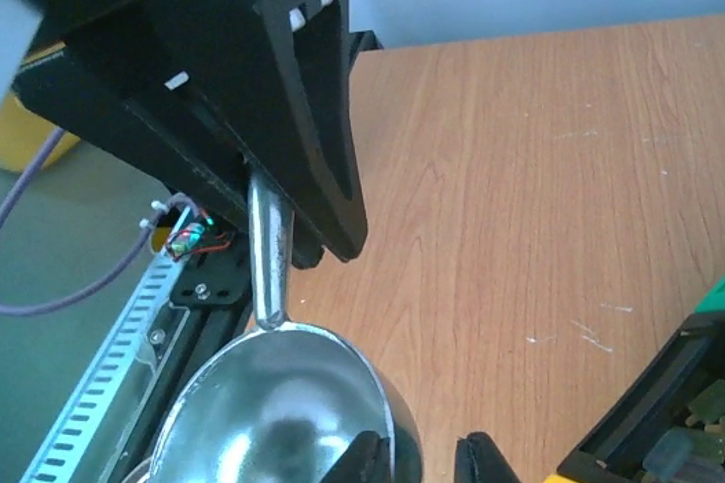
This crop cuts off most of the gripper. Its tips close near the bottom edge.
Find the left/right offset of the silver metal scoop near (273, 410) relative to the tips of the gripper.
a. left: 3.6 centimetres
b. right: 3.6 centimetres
a
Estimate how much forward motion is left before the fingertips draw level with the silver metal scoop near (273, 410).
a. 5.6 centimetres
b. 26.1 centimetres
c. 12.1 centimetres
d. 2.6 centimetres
d
